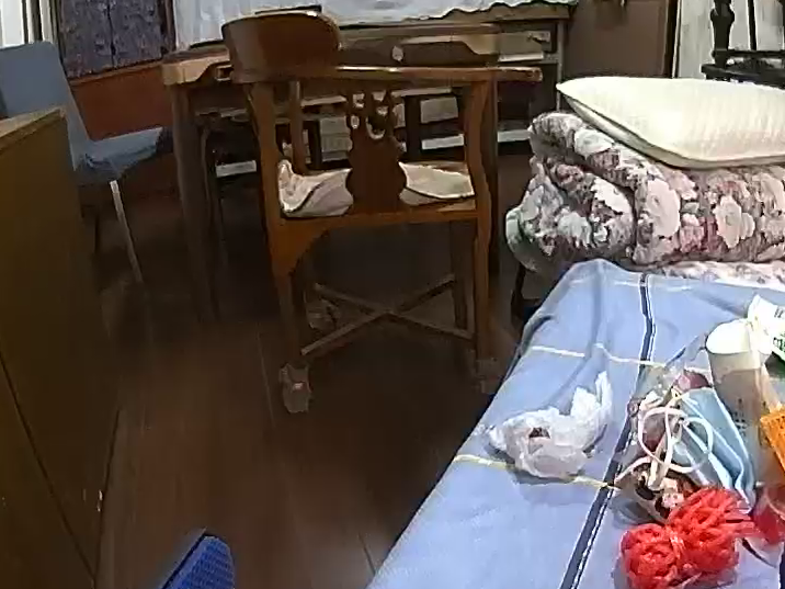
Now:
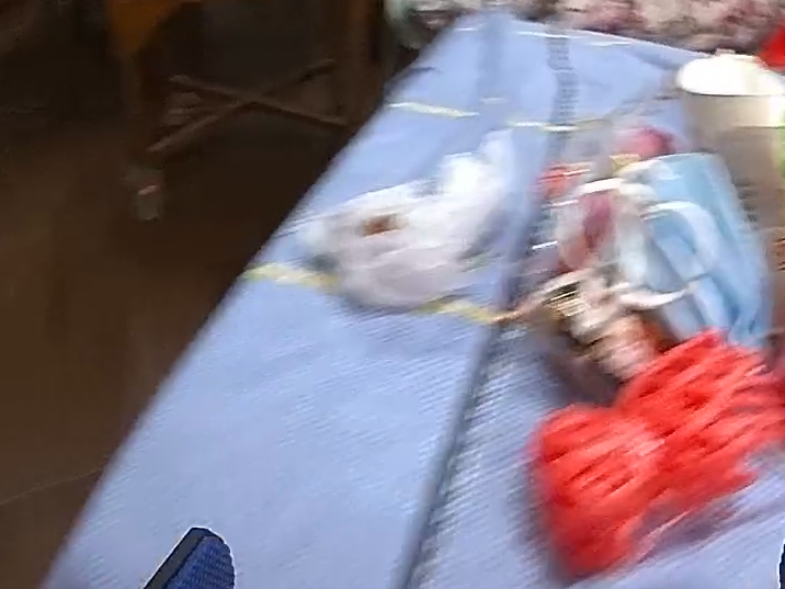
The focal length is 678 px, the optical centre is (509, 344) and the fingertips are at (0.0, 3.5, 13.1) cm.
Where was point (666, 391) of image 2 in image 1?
[688, 513]
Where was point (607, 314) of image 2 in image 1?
[662, 477]
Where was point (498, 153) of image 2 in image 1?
[602, 387]
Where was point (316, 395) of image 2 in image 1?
[504, 525]
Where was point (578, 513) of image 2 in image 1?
[644, 573]
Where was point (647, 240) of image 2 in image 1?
[682, 438]
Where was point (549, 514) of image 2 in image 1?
[630, 574]
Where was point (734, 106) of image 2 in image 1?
[733, 359]
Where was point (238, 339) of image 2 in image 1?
[454, 495]
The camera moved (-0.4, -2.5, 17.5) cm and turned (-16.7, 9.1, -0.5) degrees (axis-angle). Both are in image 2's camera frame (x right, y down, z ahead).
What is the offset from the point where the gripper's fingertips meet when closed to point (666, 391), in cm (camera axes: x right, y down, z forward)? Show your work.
Match in image 1: (688, 513)
Lens distortion: too large to triangulate
Estimated depth ≈ 17.0 cm
Right of the camera = (x − centre x) × depth ÷ focal length = (666 − 509) × 17.0 ÷ 678 = 3.9 cm
Down from the camera = (y − centre y) × depth ÷ focal length = (391 − 344) × 17.0 ÷ 678 = 1.2 cm
Offset = (right, down, depth) − fingertips = (3.9, 1.2, 17.0) − (0.0, 3.5, 13.1) = (3.9, -2.3, 3.9) cm
Between the fingers? no
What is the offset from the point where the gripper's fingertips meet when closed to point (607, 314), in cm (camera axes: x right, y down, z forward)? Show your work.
Match in image 1: (662, 477)
Lens distortion: too large to triangulate
Estimated depth ≈ 20.0 cm
Right of the camera = (x − centre x) × depth ÷ focal length = (607 − 509) × 20.0 ÷ 678 = 2.9 cm
Down from the camera = (y − centre y) × depth ÷ focal length = (314 − 344) × 20.0 ÷ 678 = -0.9 cm
Offset = (right, down, depth) − fingertips = (2.9, -0.9, 20.0) − (0.0, 3.5, 13.1) = (2.9, -4.4, 6.9) cm
Between the fingers? no
